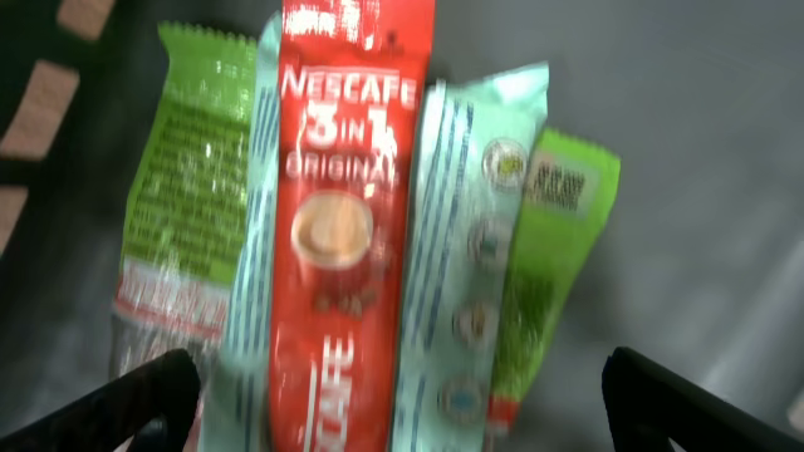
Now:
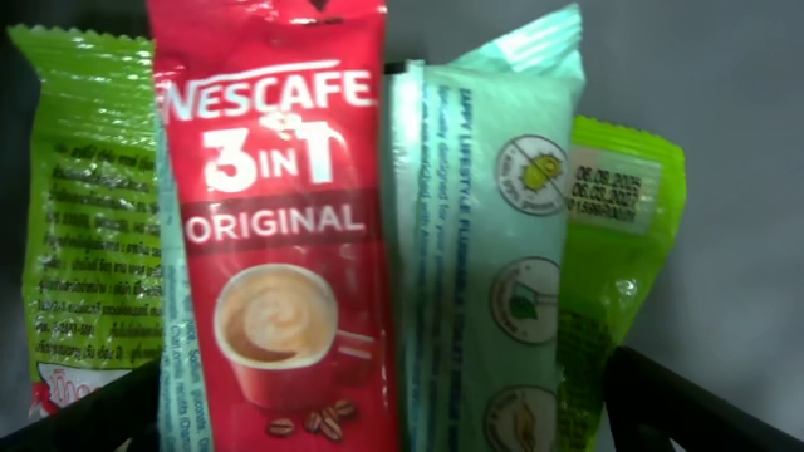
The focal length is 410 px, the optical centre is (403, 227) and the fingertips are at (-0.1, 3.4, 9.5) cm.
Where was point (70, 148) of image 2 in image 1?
[182, 108]
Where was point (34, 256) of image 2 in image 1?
[140, 177]
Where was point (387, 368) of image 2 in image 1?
[396, 276]
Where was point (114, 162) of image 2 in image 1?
[208, 122]
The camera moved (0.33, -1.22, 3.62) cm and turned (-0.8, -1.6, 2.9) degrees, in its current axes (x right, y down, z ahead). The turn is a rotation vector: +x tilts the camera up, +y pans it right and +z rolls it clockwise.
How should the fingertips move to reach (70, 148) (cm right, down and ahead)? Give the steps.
In image 1: (182, 108)
Lens distortion: small
With the camera's turn undone = (182, 108) rotated by (0.8, 1.6, -2.9) degrees = (190, 115)
Disparity in x = 190 − 70 = 120 px
Pixels from centre = 190 − 403 = -213 px
Depth = (focal length × move right − pixels from centre × move ahead) / disparity = (410 × 0.33 − (-213) × 3.62) / 120 = (135.3 − (-771.06)) / 120 = 906.36 / 120 = 7.6 cm
Right of the camera = (x − centre x) × depth / focal length = (70 − 403) × 7.6 / 410 = -6.2 cm
Down from the camera = (y − centre y) × depth / focal length = (148 − 227) × 7.6 / 410 = -1.5 cm
Offset = (right, down, depth) − fingertips = (-6.2, -1.5, 7.6) − (-0.1, 3.4, 9.5) = (-6.1, -4.9, -1.9) cm
Between the fingers? no
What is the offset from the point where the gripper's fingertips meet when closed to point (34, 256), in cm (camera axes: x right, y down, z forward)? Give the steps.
In image 1: (140, 177)
Lens distortion: small
With the camera's turn undone = (140, 177) rotated by (0.8, 1.6, -2.9) degrees = (153, 185)
Disparity in x = 153 − 34 = 119 px
Pixels from centre = 153 − 403 = -250 px
Depth = (focal length × move right − pixels from centre × move ahead) / disparity = (410 × 0.33 − (-250) × 3.62) / 119 = (135.3 − (-905)) / 119 = 1040.3 / 119 = 8.7 cm
Right of the camera = (x − centre x) × depth / focal length = (34 − 403) × 8.7 / 410 = -7.8 cm
Down from the camera = (y − centre y) × depth / focal length = (256 − 227) × 8.7 / 410 = 0.6 cm
Offset = (right, down, depth) − fingertips = (-7.8, 0.6, 8.7) − (-0.1, 3.4, 9.5) = (-7.7, -2.8, -0.8) cm
Between the fingers? no
